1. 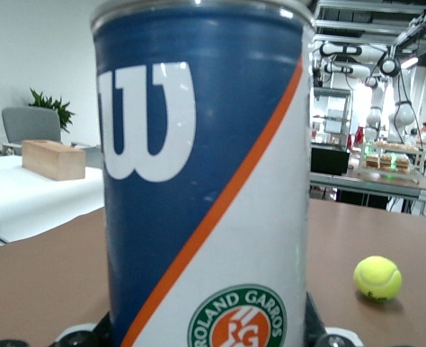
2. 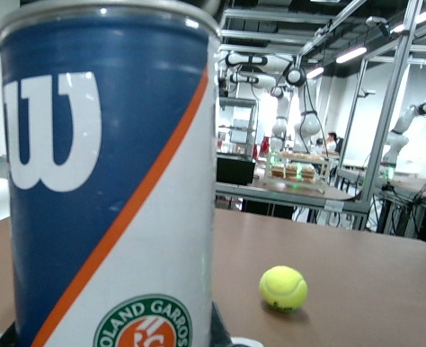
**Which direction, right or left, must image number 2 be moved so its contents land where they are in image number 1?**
right

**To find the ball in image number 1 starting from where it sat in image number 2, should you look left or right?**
right

